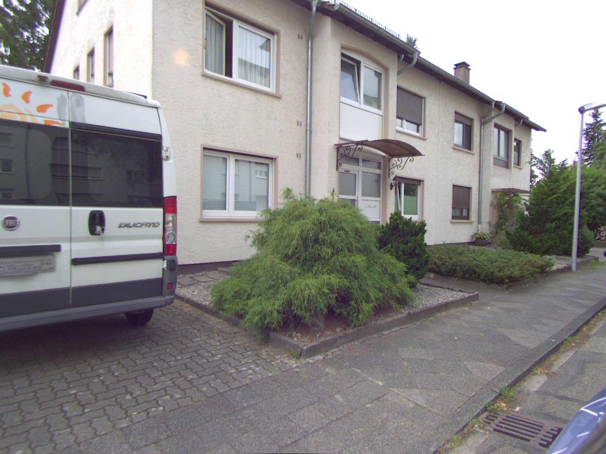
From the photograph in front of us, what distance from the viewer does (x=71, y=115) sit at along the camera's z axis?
130 inches

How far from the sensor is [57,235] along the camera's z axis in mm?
3236

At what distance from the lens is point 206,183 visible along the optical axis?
7.62 meters

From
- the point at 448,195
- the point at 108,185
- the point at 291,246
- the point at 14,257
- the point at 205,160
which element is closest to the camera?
the point at 14,257

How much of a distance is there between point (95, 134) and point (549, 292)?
819 centimetres

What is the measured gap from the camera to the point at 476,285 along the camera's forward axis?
7796mm

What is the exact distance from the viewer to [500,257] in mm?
8264

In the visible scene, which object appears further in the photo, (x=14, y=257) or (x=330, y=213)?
(x=330, y=213)

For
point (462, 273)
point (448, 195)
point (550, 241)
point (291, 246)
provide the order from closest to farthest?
point (291, 246)
point (462, 273)
point (550, 241)
point (448, 195)

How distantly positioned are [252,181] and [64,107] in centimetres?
522

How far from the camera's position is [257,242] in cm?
520

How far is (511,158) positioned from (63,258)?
62.2 feet

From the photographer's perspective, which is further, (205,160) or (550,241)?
(550,241)

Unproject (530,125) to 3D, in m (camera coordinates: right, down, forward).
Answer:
(12.14, -5.21, 20.42)

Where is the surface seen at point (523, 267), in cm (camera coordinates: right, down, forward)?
(448, 79, 780)

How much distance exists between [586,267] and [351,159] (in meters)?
7.98

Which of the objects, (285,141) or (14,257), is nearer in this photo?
(14,257)

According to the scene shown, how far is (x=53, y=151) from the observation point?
3138 mm

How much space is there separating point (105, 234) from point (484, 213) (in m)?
16.0

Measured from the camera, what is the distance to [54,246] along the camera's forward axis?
126 inches

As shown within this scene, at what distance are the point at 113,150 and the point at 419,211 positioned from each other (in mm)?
11291

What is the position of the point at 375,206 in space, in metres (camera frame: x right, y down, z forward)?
(1.98, -0.55, 10.31)

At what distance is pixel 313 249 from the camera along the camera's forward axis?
14.8 feet
